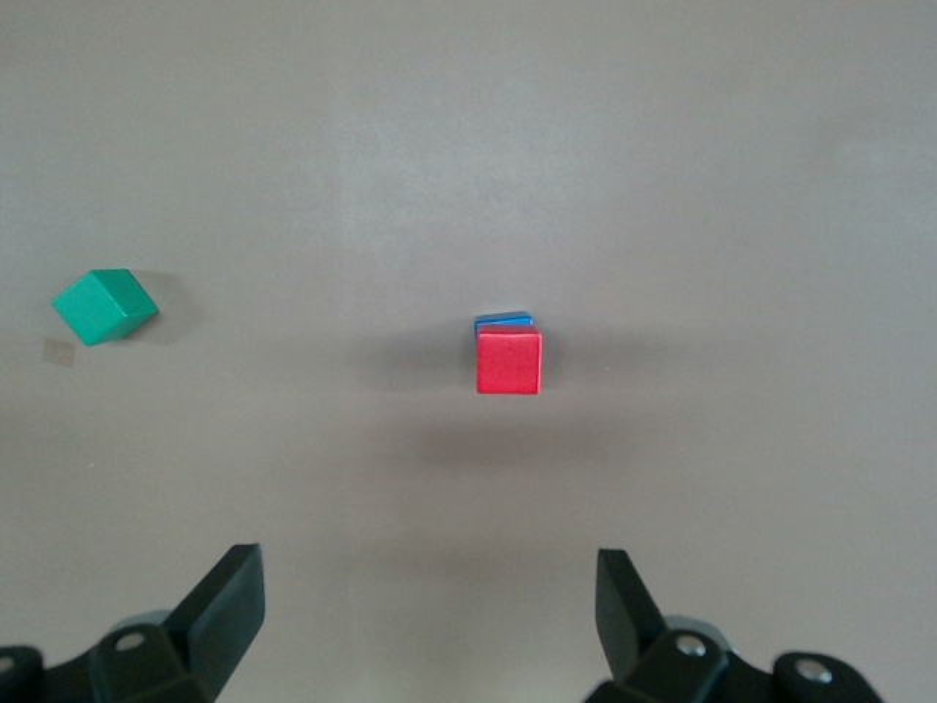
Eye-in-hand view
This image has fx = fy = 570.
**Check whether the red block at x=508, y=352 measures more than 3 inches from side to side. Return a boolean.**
False

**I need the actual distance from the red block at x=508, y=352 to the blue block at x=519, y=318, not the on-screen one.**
2.1 inches

